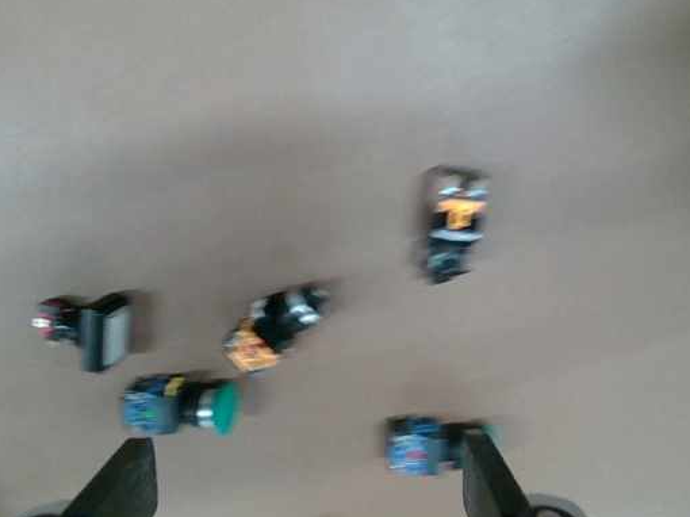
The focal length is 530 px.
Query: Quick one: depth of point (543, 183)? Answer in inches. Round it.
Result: Around 14 in
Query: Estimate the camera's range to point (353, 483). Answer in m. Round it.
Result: Around 0.43 m
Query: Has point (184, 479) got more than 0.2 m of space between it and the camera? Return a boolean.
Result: True
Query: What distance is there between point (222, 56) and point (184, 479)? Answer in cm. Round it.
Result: Around 33 cm
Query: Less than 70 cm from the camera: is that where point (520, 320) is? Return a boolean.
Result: True
